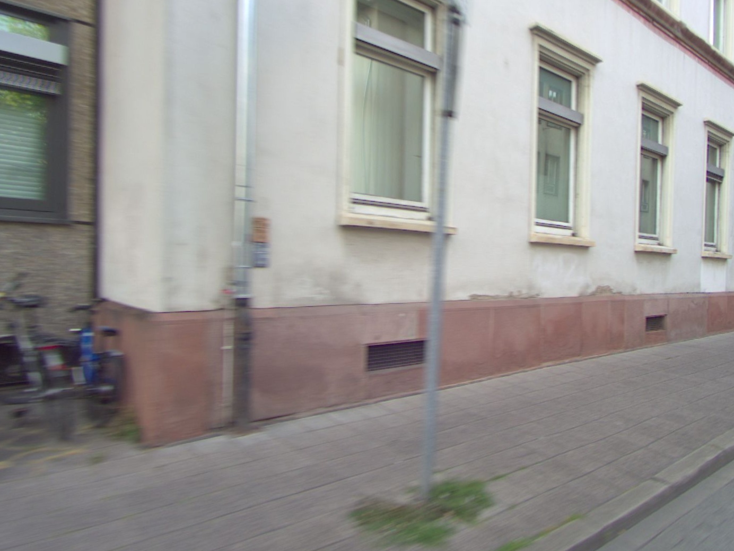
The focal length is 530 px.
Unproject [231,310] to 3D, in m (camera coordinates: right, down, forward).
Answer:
(-1.08, 0.28, 4.36)

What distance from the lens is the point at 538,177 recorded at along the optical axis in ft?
26.3

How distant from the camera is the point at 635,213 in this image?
8516 millimetres

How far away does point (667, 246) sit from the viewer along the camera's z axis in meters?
9.04

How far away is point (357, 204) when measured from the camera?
211 inches

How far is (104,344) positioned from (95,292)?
116 cm

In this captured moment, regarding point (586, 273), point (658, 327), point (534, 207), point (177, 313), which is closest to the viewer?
point (177, 313)

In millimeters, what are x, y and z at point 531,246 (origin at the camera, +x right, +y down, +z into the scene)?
(2174, -365, 6809)

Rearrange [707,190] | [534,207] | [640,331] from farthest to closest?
[707,190] → [640,331] → [534,207]

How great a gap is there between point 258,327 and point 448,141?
224 centimetres

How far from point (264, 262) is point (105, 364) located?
5.31 feet

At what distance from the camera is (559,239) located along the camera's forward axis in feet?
23.1

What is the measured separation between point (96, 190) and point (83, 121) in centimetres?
68

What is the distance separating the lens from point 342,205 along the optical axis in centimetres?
504

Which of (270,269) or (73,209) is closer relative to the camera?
(270,269)

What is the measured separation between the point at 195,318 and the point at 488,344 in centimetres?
349

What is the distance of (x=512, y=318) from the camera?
6.48 metres

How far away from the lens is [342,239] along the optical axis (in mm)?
5058

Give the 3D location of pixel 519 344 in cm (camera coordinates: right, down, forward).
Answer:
(196, 84, 661)

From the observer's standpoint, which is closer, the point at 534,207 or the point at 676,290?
the point at 534,207

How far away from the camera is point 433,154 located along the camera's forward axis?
593 centimetres

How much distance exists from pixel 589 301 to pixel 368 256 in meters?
4.06

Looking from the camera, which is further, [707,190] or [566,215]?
[707,190]
